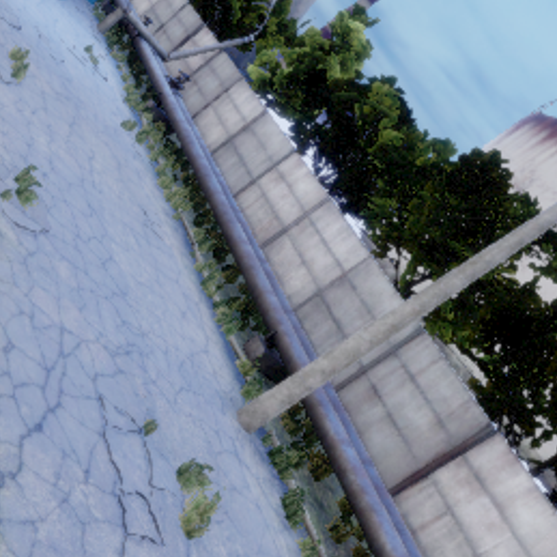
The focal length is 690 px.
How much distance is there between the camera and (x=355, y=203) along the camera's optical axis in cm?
2965

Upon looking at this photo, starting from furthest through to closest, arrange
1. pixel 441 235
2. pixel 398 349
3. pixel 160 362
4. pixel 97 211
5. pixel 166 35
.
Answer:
pixel 166 35, pixel 441 235, pixel 398 349, pixel 97 211, pixel 160 362

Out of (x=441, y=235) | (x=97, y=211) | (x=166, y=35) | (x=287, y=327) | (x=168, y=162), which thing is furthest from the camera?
(x=166, y=35)

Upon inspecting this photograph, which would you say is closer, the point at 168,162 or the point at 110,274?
the point at 110,274

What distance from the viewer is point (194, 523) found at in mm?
10124

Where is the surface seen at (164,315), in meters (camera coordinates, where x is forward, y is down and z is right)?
(14.47, 0.69, -2.42)

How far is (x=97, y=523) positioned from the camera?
8444mm

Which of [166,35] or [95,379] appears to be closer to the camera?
[95,379]

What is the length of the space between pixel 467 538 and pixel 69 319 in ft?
34.1

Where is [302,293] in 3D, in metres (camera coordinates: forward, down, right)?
(21.92, 0.30, 0.56)

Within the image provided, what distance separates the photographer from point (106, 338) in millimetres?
11390

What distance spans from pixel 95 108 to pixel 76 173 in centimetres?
572

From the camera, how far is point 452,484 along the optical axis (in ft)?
57.3

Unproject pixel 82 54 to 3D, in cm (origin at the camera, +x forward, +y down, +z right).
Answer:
(2248, -782, -683)

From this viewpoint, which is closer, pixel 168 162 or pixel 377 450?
pixel 377 450

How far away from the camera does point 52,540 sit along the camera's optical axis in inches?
297

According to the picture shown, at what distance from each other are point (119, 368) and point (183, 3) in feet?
93.4

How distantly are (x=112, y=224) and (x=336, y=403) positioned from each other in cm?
669

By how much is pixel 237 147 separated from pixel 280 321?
10.9 m

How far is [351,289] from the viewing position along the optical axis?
21.0 m

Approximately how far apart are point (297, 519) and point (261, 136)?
15972 mm

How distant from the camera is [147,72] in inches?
1078

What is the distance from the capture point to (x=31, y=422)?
326 inches
